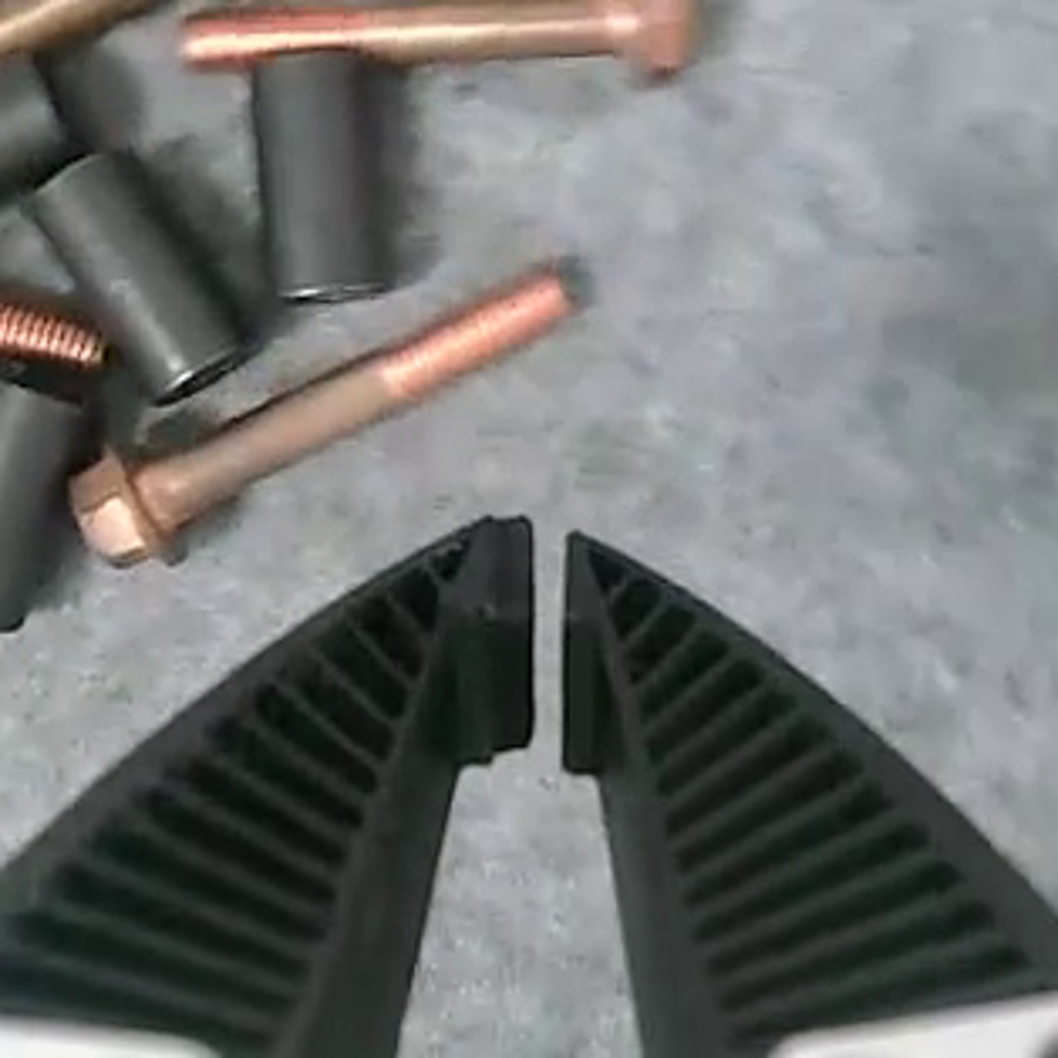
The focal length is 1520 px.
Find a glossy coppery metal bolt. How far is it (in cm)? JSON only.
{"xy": [129, 503], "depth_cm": 20.8}
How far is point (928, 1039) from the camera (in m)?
0.075
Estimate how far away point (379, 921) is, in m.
0.094
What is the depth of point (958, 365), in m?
0.228
